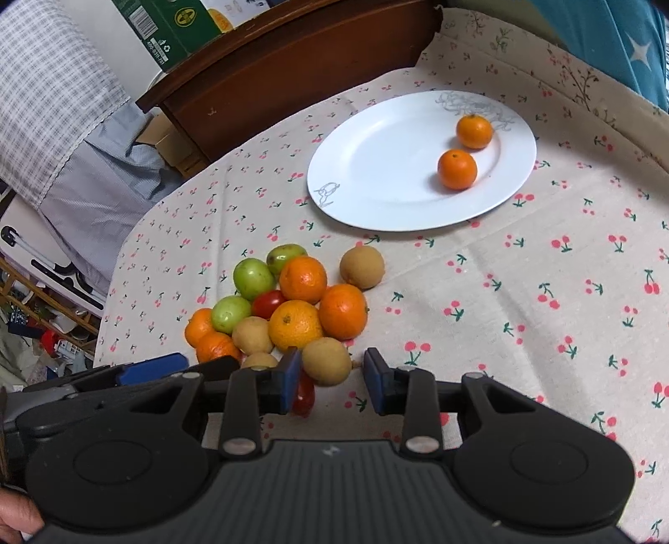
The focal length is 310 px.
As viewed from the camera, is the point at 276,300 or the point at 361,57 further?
the point at 361,57

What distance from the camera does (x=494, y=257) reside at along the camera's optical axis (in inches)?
6.69

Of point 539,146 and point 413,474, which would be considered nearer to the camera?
point 413,474

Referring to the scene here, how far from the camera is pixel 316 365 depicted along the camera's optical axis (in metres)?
0.16

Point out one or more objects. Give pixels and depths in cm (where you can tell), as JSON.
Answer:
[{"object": "brown fruit", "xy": [327, 361], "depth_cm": 15.8}, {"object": "white plate", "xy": [376, 168], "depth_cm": 25.8}, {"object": "red tomato", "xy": [303, 396]}]

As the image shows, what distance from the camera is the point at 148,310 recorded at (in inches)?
11.84

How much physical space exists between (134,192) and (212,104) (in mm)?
304

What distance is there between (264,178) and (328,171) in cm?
9.9

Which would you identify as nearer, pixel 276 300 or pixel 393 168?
pixel 276 300

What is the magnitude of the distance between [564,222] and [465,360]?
0.377 feet

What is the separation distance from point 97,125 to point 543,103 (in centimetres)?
76.9

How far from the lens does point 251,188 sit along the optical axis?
337 mm

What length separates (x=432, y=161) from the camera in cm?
23.6

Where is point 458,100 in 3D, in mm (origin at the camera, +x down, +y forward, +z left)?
(-184, 259, -130)

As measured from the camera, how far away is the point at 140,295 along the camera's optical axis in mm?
325

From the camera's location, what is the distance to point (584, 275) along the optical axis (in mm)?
136

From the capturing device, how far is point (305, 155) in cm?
32.7

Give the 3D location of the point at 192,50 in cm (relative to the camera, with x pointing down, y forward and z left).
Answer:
(-32.2, 31.3, 19.3)
